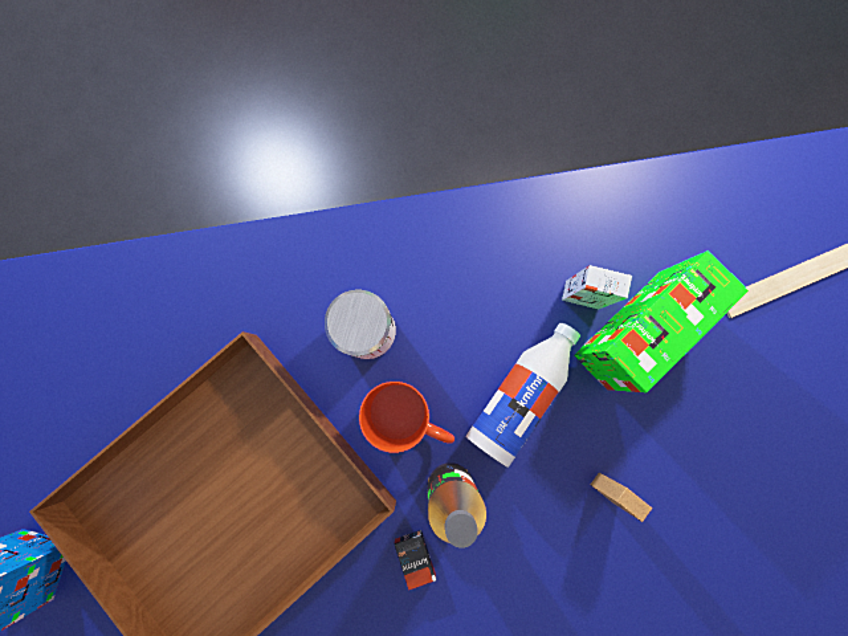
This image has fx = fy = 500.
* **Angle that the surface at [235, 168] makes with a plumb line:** 90 degrees
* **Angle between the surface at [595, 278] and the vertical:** 89 degrees
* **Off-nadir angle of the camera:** 7 degrees
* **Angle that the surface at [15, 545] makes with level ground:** 90 degrees
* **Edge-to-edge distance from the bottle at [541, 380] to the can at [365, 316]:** 14.3 cm
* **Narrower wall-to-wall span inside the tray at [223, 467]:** 27.5 cm
